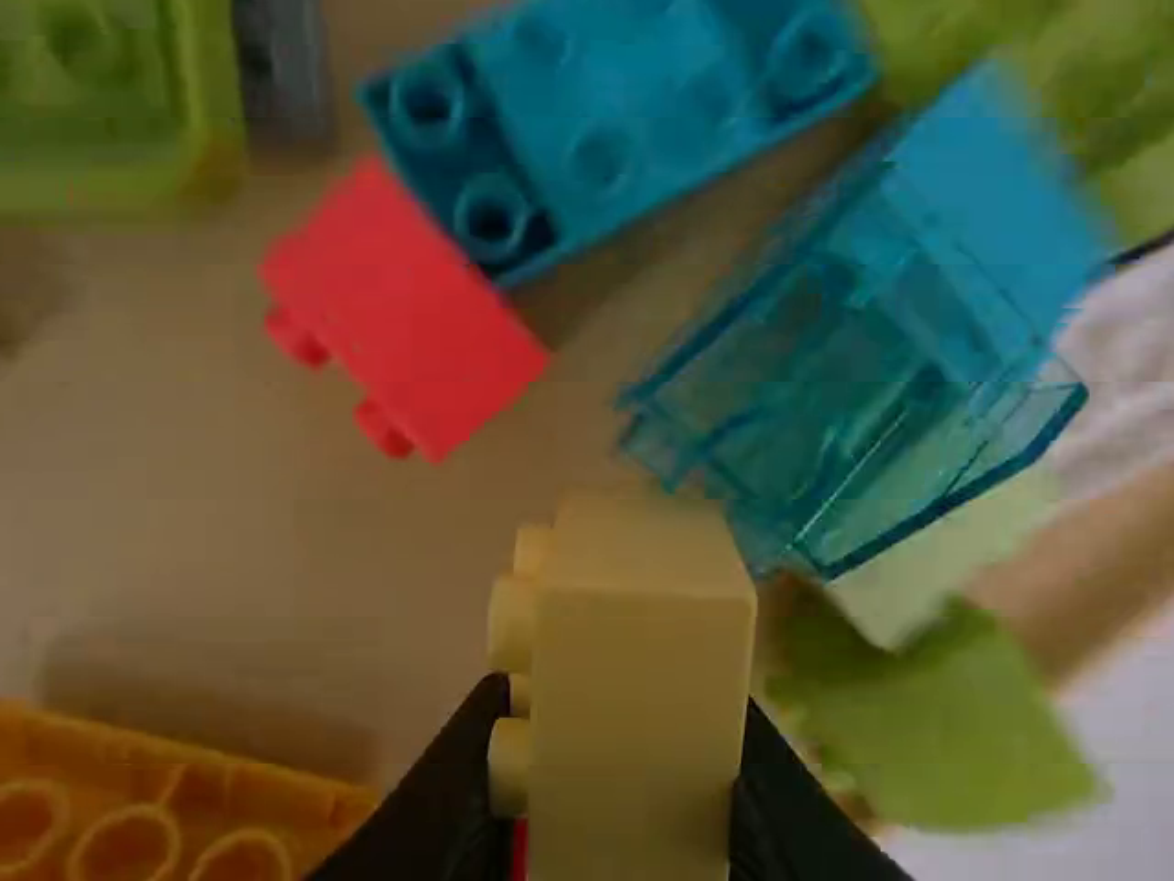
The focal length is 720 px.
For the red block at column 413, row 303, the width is two centimetres.
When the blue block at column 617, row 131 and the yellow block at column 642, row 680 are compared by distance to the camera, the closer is the yellow block.
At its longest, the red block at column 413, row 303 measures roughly three centimetres.
